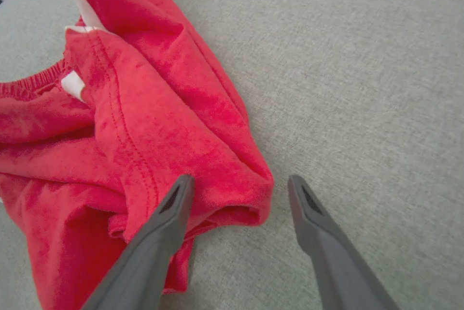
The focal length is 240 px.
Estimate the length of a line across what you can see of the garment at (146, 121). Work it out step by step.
Actual span: about 16.7 cm
Opposite edges: (4, 205), (226, 75)
Span in the image = sqrt((226 - 4)^2 + (205 - 75)^2) = 257 px
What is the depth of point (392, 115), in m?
0.143
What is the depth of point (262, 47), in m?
0.178
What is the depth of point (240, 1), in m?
0.204
